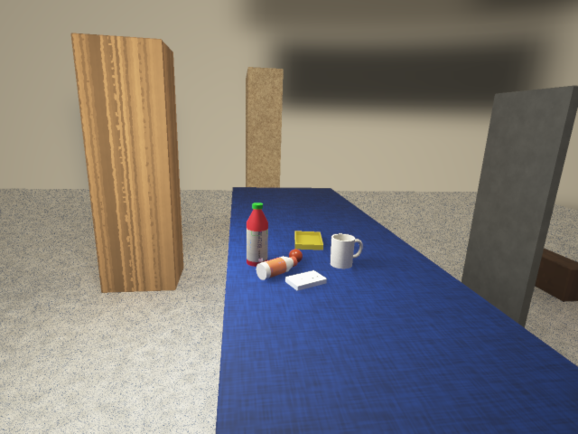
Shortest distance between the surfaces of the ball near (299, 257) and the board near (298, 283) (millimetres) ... 81 mm
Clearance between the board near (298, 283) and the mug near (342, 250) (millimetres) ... 91 mm
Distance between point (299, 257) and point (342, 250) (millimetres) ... 134 mm
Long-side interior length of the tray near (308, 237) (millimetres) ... 141 mm
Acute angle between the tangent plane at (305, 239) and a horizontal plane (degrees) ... 2°
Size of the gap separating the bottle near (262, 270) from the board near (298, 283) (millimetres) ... 30 mm
